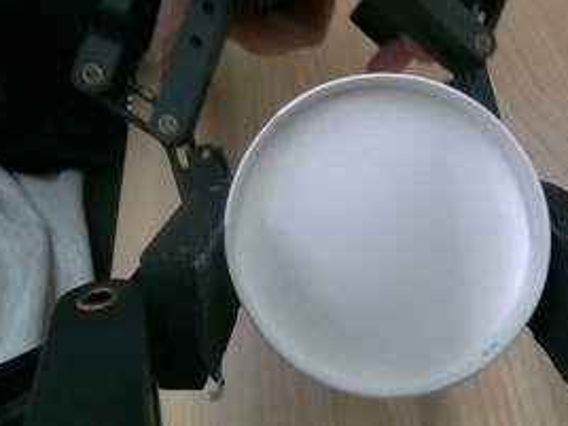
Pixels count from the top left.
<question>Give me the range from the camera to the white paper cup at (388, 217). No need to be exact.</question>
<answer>approximately 8 cm</answer>
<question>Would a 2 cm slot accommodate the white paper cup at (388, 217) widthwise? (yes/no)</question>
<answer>no</answer>
